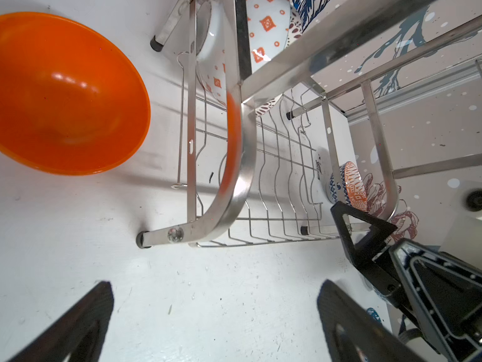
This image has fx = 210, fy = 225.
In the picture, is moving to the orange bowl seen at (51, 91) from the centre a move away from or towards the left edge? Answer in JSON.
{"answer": "towards"}
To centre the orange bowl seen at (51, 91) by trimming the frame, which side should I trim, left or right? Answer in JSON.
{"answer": "right"}
